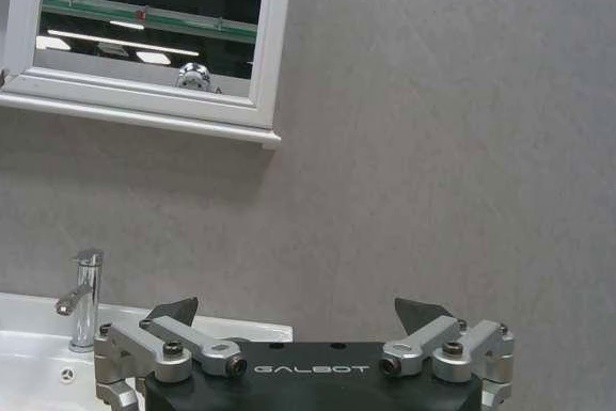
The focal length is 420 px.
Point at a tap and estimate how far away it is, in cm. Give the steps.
Position in the image: (81, 302)
Opposite edges: (73, 350), (82, 251)
Span in the image = sqrt((82 - 73)^2 + (350 - 251)^2) = 99 px
Real span: about 19.0 cm
Distance from the camera = focal length * real span / span in the image = 420 * 19.0 / 99 = 80.6 cm
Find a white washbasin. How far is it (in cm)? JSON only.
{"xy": [12, 401], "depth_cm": 69.1}
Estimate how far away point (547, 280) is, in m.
0.90
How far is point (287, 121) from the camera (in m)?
0.84
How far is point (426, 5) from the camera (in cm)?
84.4
